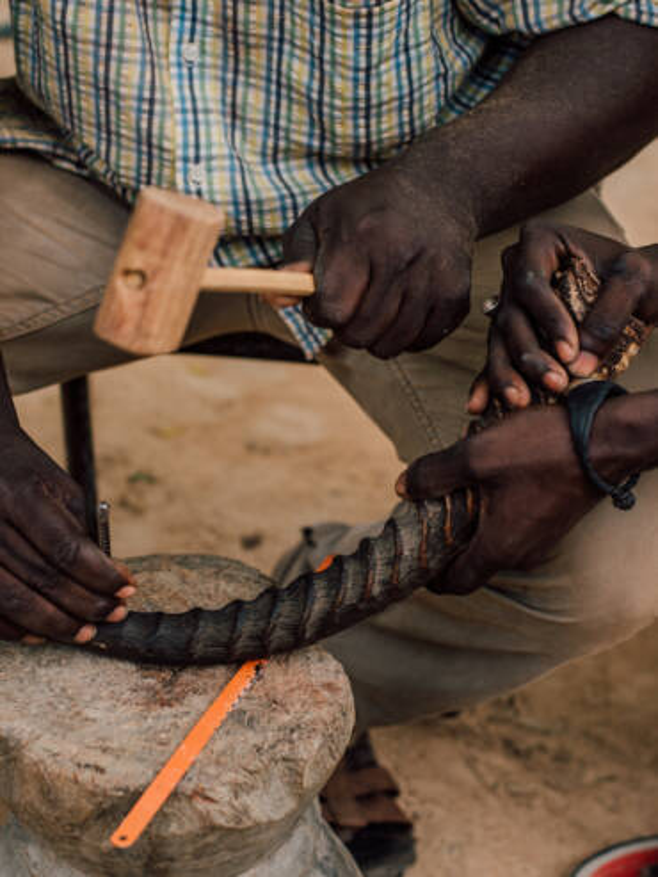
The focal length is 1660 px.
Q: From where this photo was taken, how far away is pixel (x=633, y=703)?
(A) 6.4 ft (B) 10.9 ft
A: A
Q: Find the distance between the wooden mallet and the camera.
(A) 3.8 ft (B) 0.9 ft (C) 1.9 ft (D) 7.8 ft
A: A
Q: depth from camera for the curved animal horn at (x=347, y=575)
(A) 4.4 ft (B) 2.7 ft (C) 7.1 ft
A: A
